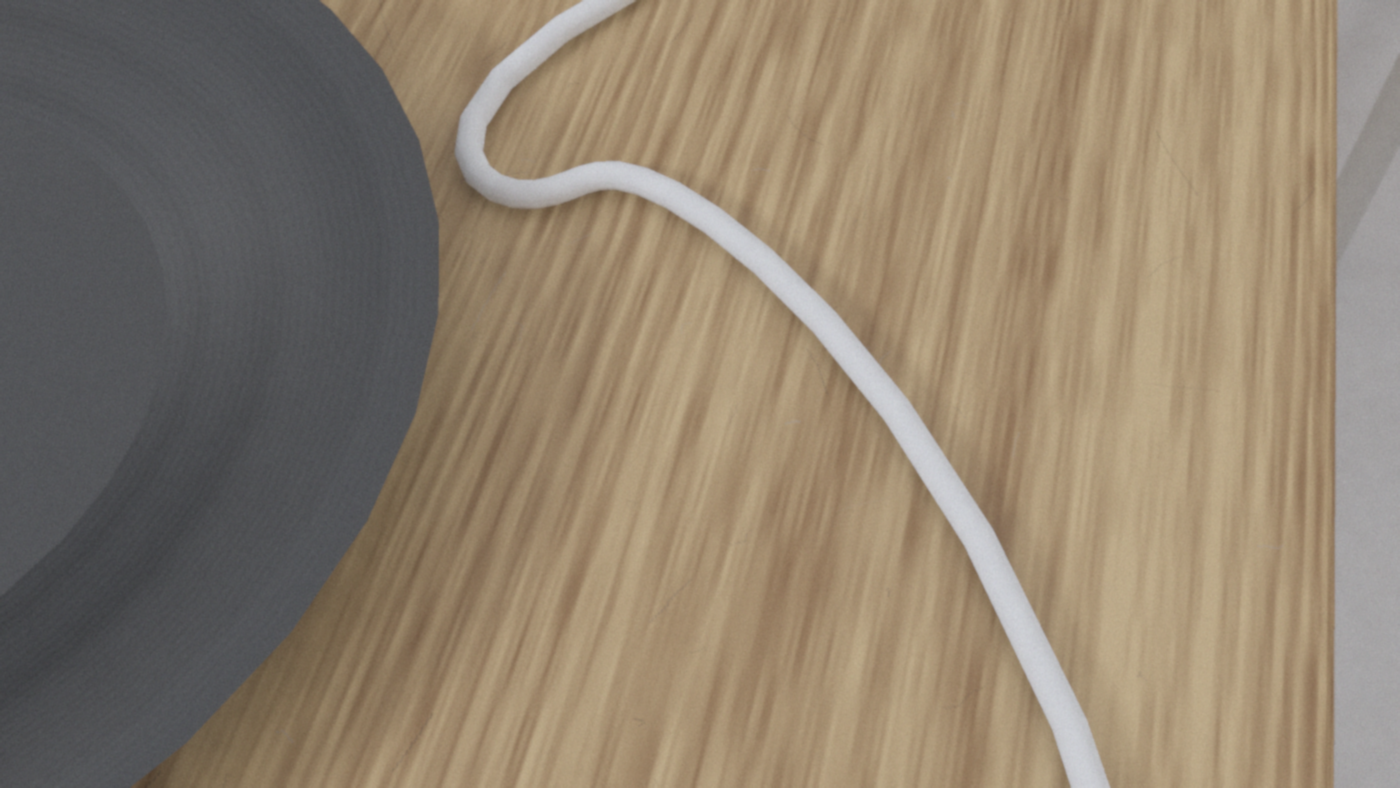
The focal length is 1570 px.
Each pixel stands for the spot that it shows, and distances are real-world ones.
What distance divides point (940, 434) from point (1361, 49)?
1.213m

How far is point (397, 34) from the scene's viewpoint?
352 mm

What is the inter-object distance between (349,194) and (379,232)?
1.3cm

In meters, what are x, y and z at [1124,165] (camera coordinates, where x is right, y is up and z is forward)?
(0.090, 0.048, 0.331)

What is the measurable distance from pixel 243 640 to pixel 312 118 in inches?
4.64

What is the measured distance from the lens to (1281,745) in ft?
0.833

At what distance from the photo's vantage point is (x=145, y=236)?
0.309 m

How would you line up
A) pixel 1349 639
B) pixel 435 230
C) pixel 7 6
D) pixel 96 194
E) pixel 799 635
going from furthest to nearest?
pixel 1349 639, pixel 7 6, pixel 96 194, pixel 435 230, pixel 799 635

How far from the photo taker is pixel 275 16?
326mm

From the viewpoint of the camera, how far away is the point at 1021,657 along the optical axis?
258 millimetres

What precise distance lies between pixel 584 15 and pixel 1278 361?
165mm

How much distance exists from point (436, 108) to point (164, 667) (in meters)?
0.145

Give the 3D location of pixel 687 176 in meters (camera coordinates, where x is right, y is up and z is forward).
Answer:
(-0.003, 0.045, 0.327)

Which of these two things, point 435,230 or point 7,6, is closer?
point 435,230

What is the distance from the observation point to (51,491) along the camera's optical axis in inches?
10.79

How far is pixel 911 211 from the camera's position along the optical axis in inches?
12.68

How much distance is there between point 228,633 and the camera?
0.242 metres

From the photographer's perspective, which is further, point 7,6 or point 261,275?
point 7,6

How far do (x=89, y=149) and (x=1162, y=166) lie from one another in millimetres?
224

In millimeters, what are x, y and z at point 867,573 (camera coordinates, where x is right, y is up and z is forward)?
(29, -31, 271)

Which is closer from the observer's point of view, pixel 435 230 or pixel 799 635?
pixel 799 635

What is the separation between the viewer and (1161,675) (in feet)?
0.856

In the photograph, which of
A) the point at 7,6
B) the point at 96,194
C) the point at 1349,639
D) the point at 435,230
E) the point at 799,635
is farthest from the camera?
the point at 1349,639
